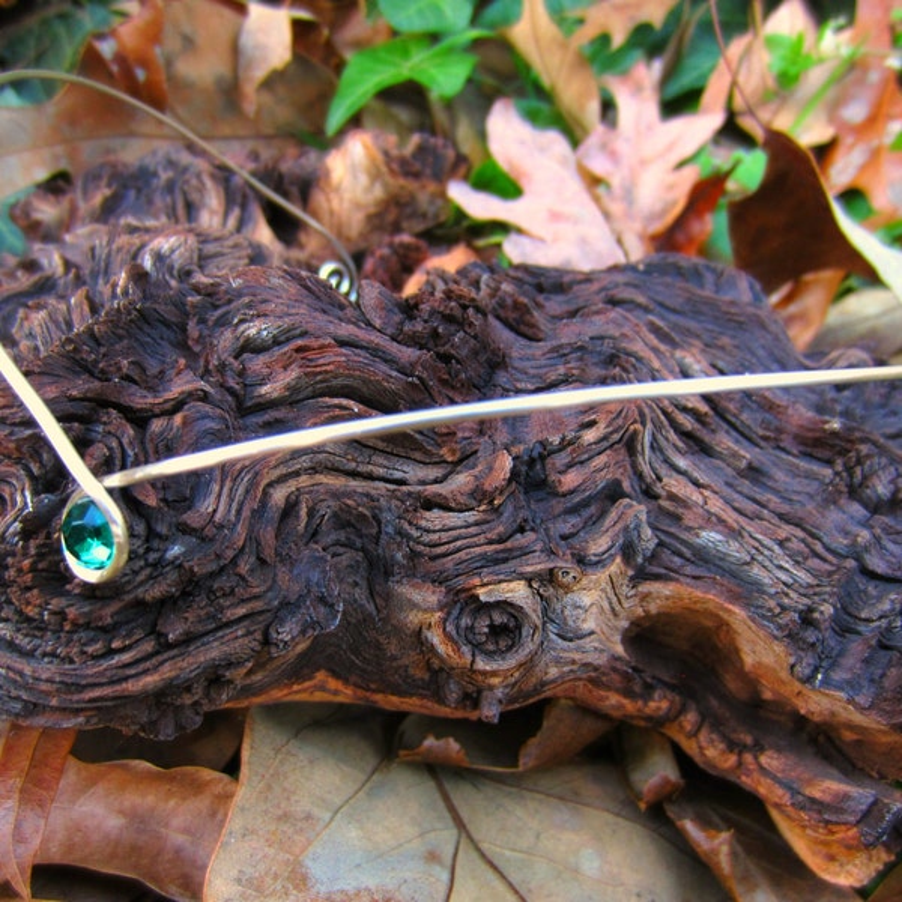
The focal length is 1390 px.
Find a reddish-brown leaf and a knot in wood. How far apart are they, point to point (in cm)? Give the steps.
Reddish-brown leaf: pixel (139, 823), depth ≈ 16.4 cm
Knot in wood: pixel (492, 627), depth ≈ 15.7 cm
Difference in the image plane ≈ 4.8 cm
Depth difference = 16.4 - 15.7 = 0.7 cm
Straight-line distance = sqrt(difference in the image plane^2 + depth difference^2) = sqrt(4.8^2 + 0.7^2) = 4.9 cm
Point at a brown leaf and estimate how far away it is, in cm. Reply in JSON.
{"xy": [502, 738], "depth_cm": 17.7}
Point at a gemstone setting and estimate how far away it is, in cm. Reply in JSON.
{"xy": [87, 535], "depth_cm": 14.3}
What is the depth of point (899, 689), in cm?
16.0
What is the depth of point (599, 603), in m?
0.162
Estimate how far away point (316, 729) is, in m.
0.173
